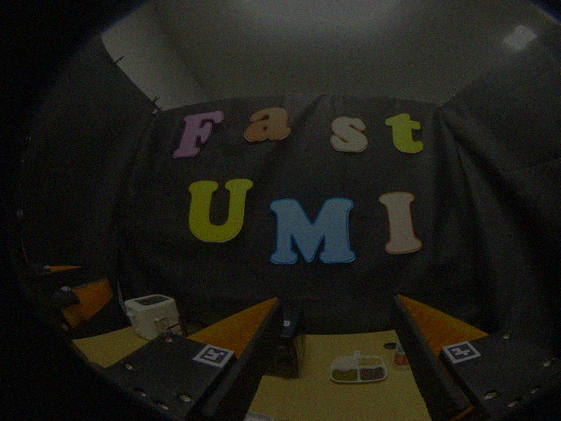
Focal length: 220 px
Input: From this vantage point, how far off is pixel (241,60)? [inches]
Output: 73.7 in
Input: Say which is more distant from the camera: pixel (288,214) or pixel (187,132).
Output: Pixel (187,132)
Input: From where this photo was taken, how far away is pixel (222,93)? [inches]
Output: 94.4 in
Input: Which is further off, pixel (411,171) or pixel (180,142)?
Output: Pixel (180,142)
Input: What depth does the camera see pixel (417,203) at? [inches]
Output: 29.6 in
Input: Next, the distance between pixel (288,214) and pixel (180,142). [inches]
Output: 30.0 in
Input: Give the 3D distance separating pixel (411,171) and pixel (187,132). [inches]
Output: 45.6 in
